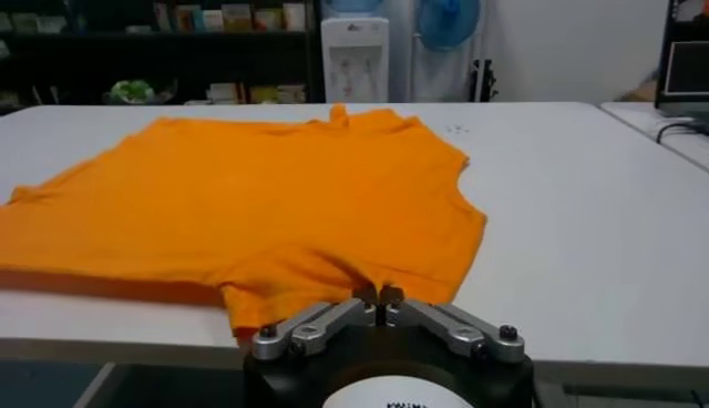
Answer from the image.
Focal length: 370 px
Any idea how far the point at (684, 194) is from the point at (168, 40)? (Unit: feet)
about 7.4 feet

Say the depth of the point at (300, 79). (Unit: feet)
about 6.5 feet

What distance is the point at (129, 79) from the camera at? (Unit: feet)
about 6.8 feet

Please give distance of the point at (129, 79) from the point at (604, 65). (Unit: feet)
about 8.5 feet

Depth ordering question: the point at (42, 303) in front of the point at (168, 40) relative to the camera?
yes

